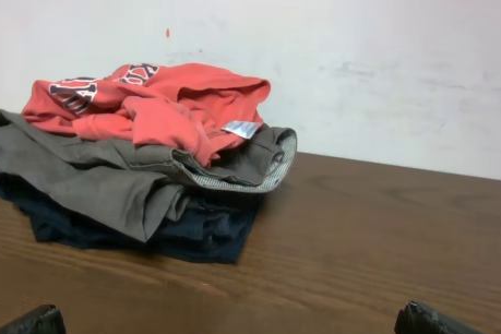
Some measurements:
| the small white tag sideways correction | Right by 1.1 centimetres. |
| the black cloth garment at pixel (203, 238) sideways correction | Left by 2.6 centimetres. |
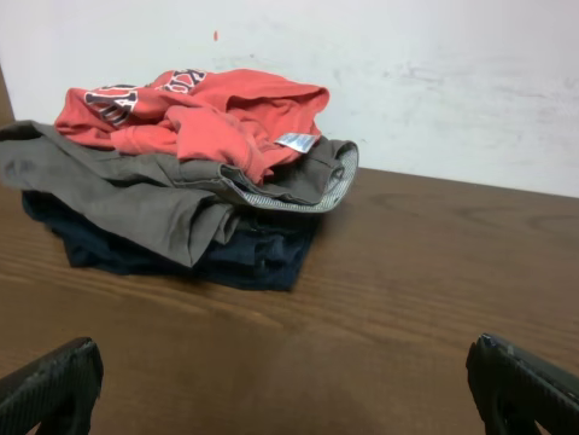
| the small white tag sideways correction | Right by 1.1 centimetres. |
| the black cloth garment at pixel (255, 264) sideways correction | Left by 2.6 centimetres. |
